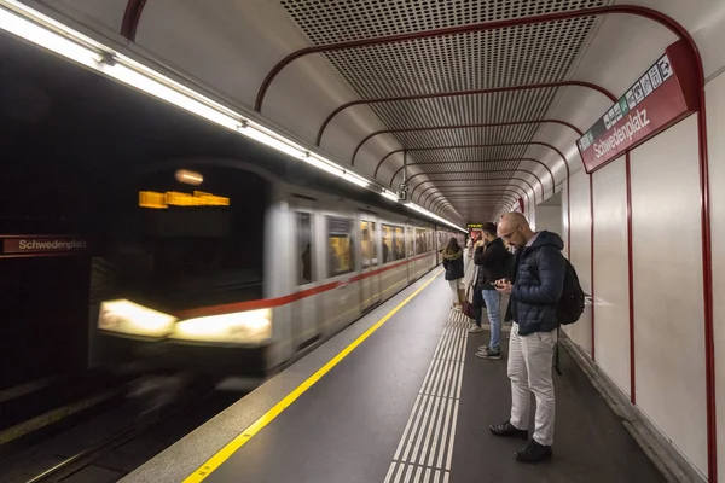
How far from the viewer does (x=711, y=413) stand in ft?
6.52

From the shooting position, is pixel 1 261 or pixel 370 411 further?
pixel 1 261

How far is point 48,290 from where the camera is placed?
184 inches

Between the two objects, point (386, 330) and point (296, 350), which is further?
point (386, 330)

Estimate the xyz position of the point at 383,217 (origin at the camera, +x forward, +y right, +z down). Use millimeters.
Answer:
(8352, 486, -542)

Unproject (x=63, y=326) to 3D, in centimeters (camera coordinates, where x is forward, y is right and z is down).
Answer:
(472, -388, 111)

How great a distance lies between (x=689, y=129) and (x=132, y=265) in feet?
15.9

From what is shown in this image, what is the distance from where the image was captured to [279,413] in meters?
3.18

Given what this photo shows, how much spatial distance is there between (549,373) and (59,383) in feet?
17.3

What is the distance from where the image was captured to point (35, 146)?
5.00 metres

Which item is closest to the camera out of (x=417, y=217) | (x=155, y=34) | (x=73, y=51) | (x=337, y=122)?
(x=73, y=51)

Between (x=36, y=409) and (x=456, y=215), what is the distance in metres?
24.7

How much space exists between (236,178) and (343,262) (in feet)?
8.57

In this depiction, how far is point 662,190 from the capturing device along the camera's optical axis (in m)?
2.53

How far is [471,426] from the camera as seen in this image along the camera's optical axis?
2912mm

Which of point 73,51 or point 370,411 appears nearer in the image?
point 73,51

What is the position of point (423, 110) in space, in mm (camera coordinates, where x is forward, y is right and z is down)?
(4945, 831, -1785)

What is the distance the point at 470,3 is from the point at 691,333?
2550 millimetres

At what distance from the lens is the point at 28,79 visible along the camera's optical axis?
4430 mm

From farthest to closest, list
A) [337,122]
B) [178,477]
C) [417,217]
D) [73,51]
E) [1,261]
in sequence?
[417,217] > [337,122] > [1,261] > [178,477] > [73,51]

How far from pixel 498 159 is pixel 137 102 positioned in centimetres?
687

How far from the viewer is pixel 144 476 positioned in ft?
7.75

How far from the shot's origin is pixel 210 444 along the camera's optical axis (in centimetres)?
272
